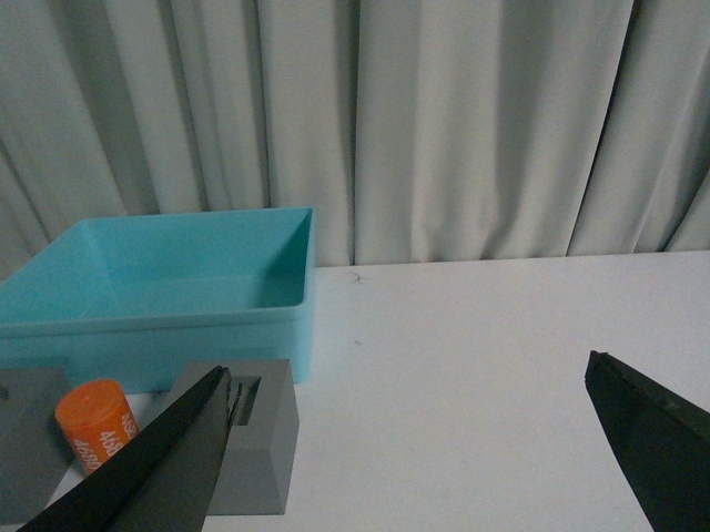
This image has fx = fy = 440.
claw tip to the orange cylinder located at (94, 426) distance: 31 cm
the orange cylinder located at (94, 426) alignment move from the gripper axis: left: 20 cm, then down: 19 cm
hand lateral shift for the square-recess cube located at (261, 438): left: 7 cm
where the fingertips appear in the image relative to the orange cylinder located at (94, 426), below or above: above
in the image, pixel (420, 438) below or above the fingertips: below
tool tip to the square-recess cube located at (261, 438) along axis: 13 cm
